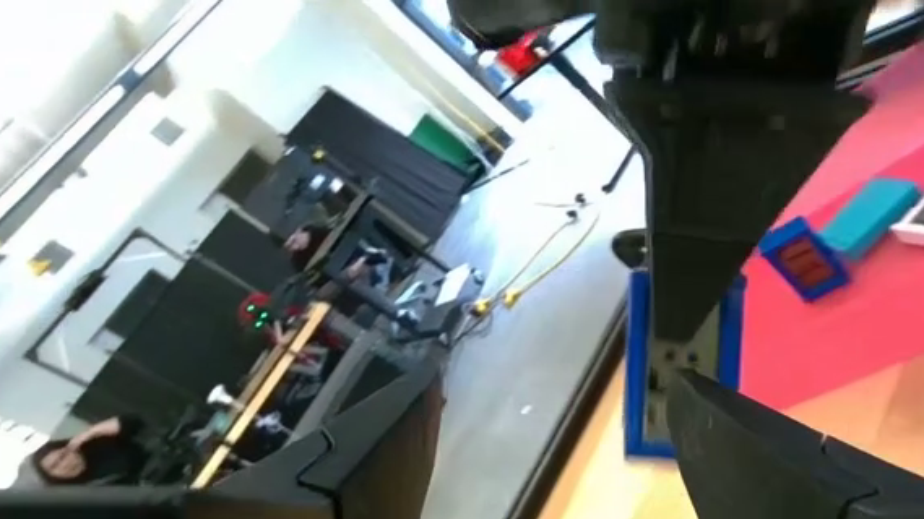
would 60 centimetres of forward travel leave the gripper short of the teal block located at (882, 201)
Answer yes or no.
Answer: No.
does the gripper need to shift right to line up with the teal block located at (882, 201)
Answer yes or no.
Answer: Yes.
